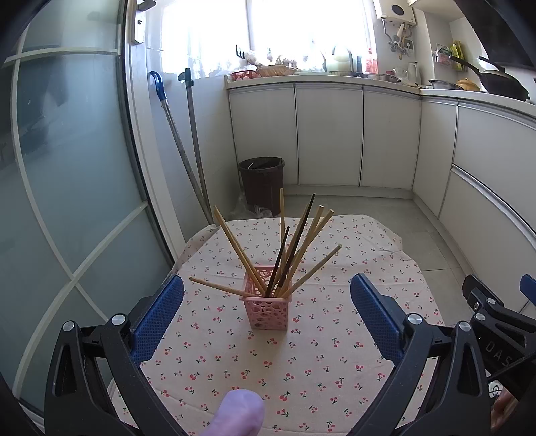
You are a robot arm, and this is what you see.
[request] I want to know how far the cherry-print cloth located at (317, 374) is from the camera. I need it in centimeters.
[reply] Around 24.9 centimeters
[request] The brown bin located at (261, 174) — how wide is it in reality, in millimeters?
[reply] Around 212 millimeters
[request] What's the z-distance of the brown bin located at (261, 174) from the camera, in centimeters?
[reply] Around 101.8 centimeters
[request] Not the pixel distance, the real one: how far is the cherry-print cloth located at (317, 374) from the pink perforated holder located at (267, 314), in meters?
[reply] Around 0.134 meters
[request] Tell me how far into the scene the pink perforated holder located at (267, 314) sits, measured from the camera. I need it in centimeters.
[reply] Around 30.7 centimeters
